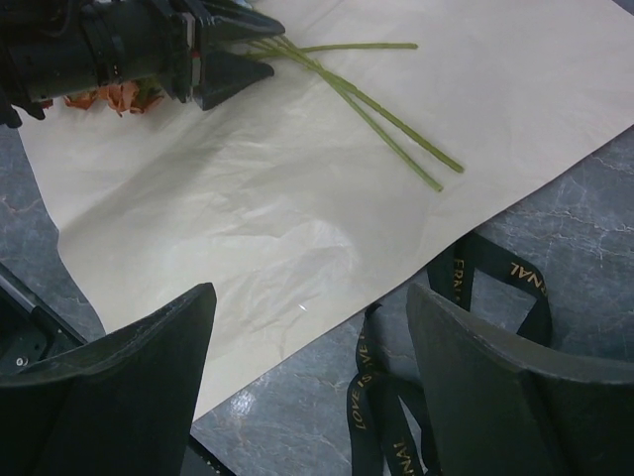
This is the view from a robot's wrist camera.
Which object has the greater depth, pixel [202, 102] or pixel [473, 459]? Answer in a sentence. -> It would be pixel [202, 102].
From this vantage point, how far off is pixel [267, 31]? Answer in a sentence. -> It's about 33.3 cm away.
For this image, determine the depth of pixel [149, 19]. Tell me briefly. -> Approximately 29.9 cm.
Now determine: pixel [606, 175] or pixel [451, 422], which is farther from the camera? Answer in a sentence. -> That would be pixel [606, 175].
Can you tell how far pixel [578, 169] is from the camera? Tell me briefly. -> 31.1 cm.
